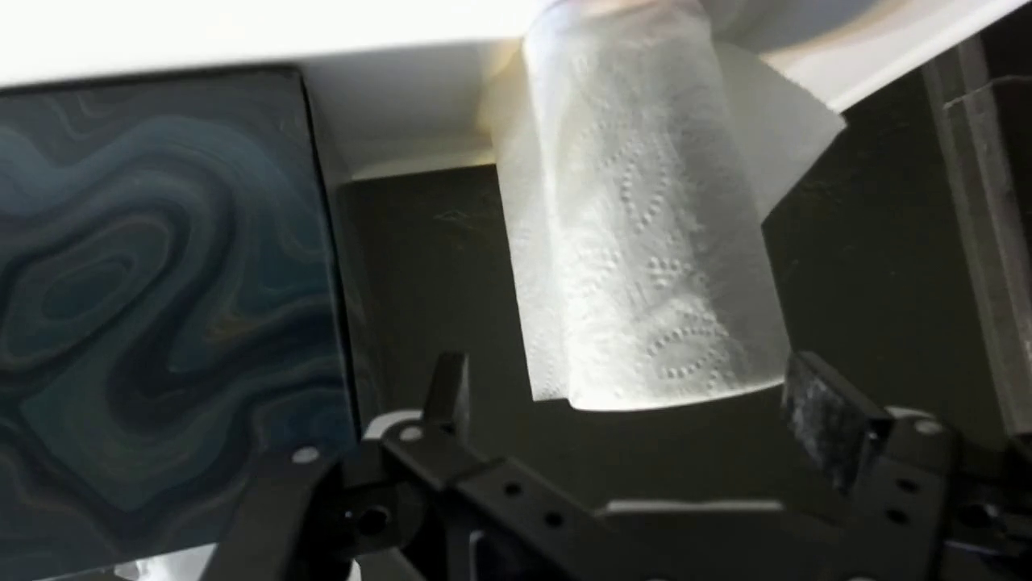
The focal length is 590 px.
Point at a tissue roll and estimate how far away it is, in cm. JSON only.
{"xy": [650, 311], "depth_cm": 15.5}
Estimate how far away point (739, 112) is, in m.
0.181
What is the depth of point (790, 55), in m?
0.226
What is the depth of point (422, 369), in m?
0.305
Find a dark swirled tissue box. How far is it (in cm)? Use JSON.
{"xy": [173, 348], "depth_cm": 15.7}
